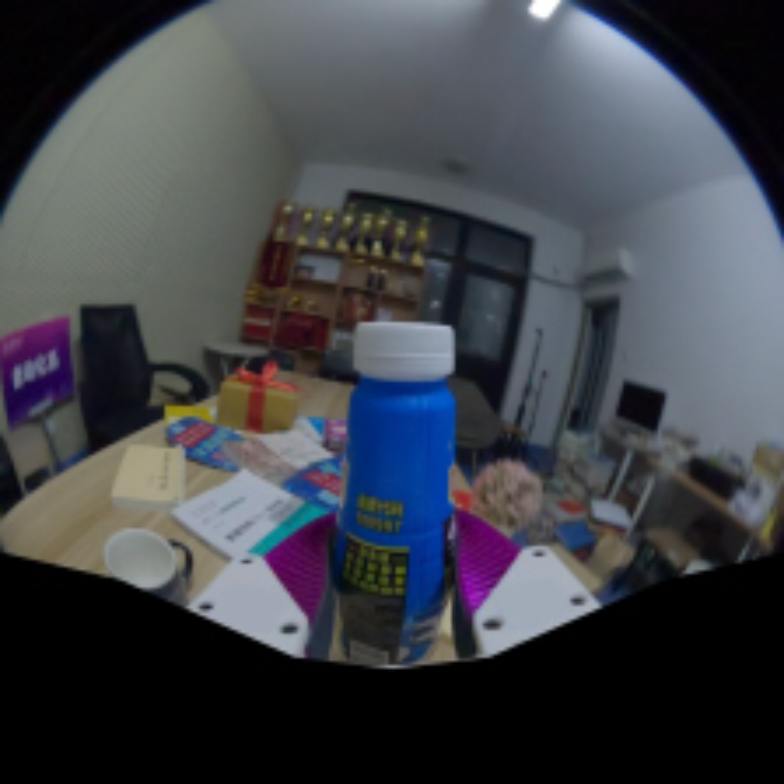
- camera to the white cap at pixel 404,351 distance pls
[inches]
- I'd say 3.3in.
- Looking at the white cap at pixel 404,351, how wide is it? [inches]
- 0.6in
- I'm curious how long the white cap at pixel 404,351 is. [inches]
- Maybe 1.1in.
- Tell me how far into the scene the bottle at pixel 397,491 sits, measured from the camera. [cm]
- Close to 8.6cm.
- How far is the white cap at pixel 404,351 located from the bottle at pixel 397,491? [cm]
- It's about 4.0cm.
